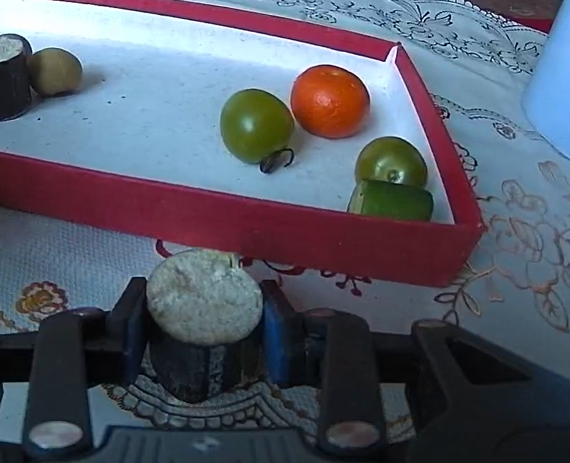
The straight-line distance between the smaller green fruit at (392,161) and the surface at (30,38) is 25.4 centimetres.
The surface at (30,38) sits 29.6 centimetres from the camera.
Along the camera's viewing axis, the brownish round fruit at (56,71) is 23.9 centimetres out.
The distance from the camera to the smaller green fruit at (392,161) comes out to 21.7 centimetres.
Comparing how far the tablecloth at (560,280) and the red tray at (219,212) are from the camera, the farther is the tablecloth.
In this image, the depth of the green tomato at (257,125) is roughly 22.0 centimetres.
The surface at (241,75) sits 30.5 centimetres from the camera.
